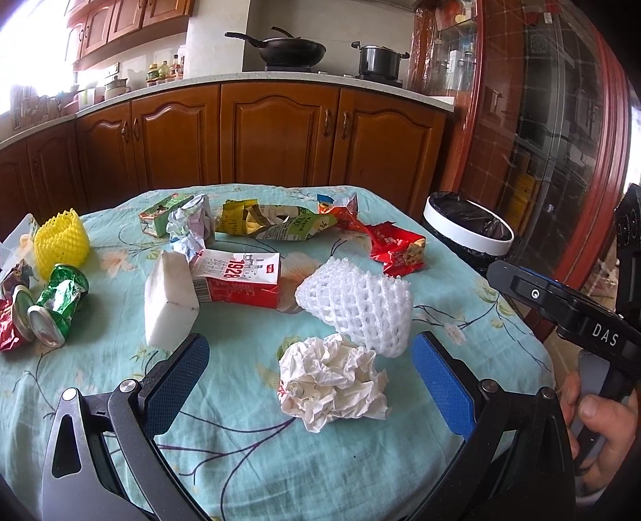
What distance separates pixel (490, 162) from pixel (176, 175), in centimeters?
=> Approx. 124.4 cm.
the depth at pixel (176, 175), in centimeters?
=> Approx. 93.9 cm.
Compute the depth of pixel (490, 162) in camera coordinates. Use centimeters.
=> Approx. 61.7 cm.
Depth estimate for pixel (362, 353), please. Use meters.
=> Approx. 0.139 m.
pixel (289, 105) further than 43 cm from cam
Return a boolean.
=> True
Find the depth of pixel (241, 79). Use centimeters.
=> Approx. 71.5 cm.
